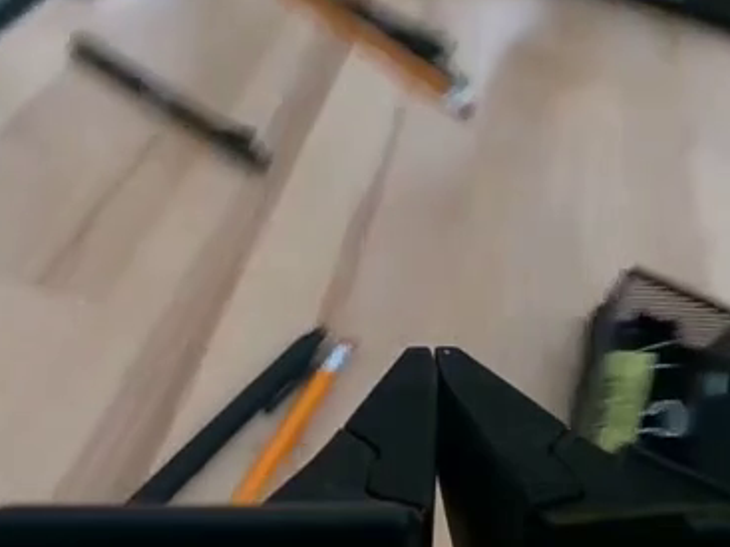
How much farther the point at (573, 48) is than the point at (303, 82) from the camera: 10cm.
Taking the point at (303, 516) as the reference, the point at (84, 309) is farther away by 22cm.
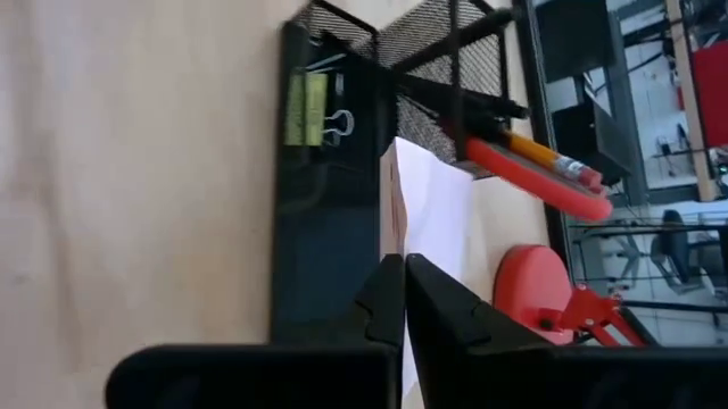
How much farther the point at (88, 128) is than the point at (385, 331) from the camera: 10cm.
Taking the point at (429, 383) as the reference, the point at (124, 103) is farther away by 10cm.
